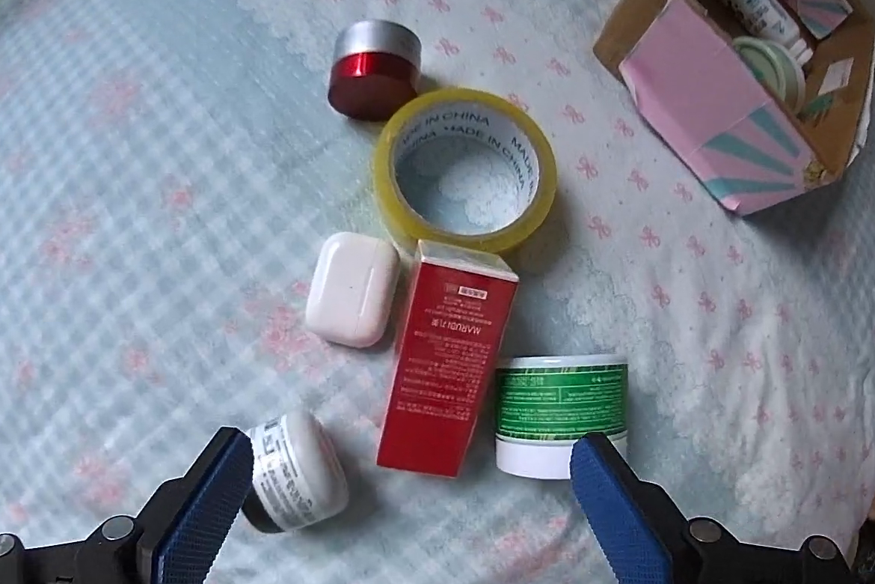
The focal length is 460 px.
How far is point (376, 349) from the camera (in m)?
0.258
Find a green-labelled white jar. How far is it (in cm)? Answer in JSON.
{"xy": [559, 417], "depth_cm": 20.3}
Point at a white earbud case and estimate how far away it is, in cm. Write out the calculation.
Position in the image: (351, 289)
Endpoints: (339, 344), (366, 234)
Size in pixels = sqrt((366 - 339)**2 + (344 - 234)**2) = 113 px
Physical size ~ 6.1 cm
Distance = focal length * physical size / size in pixels = 460 * 6.1 / 113 = 24.8 cm
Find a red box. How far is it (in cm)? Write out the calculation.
Position in the image: (452, 365)
Endpoints: (399, 352), (494, 371)
Size in pixels = sqrt((494 - 399)**2 + (371 - 352)**2) = 97 px
Physical size ~ 4.3 cm
Distance = focal length * physical size / size in pixels = 460 * 4.3 / 97 = 20.4 cm
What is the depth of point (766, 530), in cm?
24.9
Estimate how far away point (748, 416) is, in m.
0.261
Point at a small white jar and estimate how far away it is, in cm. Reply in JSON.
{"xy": [294, 472], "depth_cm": 20.1}
